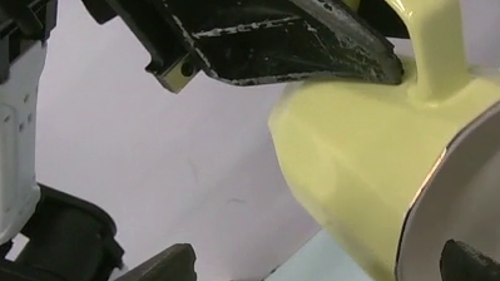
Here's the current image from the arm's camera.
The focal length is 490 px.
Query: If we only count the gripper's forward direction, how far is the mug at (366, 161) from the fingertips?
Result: Approx. 16 mm.
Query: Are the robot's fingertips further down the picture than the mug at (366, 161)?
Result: Yes.
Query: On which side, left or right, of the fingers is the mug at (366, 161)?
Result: Right.
